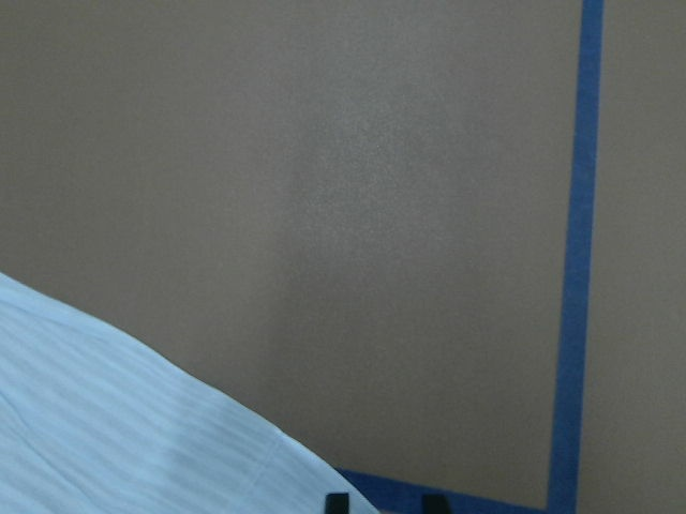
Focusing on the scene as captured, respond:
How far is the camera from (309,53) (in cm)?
21.1

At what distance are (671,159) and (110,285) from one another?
0.746 ft

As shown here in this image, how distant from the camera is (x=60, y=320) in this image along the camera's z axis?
0.564 feet

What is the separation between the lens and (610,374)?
0.178 meters

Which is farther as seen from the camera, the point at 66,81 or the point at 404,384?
the point at 66,81

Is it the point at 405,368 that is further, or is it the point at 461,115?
the point at 461,115

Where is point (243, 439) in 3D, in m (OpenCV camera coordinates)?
(-0.033, 0.061, 0.164)

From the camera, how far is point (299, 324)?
177 millimetres

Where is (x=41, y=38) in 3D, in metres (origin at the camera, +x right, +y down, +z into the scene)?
(-0.127, -0.091, 0.206)

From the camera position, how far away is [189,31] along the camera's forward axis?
0.693 feet

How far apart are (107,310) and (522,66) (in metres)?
0.194

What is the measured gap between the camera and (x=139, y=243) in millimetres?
183

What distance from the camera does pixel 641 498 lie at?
16.7 cm

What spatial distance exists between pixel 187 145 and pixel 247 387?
0.318ft

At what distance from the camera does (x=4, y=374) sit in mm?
166

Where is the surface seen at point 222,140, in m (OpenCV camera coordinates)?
(-0.049, -0.046, 0.197)

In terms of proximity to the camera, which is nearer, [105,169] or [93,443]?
[93,443]

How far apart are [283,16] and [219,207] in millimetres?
93

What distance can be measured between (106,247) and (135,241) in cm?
1.0

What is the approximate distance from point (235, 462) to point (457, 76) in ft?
0.571

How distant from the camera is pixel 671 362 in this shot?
181mm
